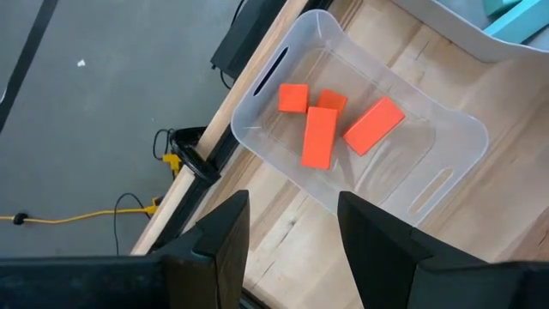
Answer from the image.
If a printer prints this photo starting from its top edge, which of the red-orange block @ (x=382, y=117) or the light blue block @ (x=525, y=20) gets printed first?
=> the light blue block
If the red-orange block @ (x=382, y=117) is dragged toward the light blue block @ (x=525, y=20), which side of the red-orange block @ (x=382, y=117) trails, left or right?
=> left
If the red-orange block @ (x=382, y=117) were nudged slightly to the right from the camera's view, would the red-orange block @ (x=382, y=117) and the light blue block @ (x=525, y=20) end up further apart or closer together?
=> closer together
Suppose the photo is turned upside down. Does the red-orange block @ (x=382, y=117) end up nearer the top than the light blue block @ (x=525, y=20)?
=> yes
